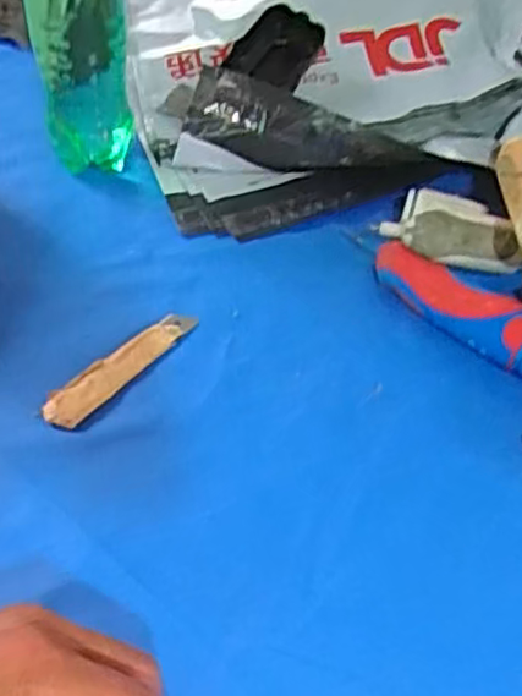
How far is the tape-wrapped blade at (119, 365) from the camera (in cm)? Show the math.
Opposite edges: (48, 424), (179, 315)
Actual span ≈ 9.9 cm
Apparent span = √((179 − 48)² + (424 − 315)²) = 170 px
Focal length ≈ 790 px
Distance = focal length × actual span ÷ apparent span = 790 × 9.9 ÷ 170 = 46.0 cm
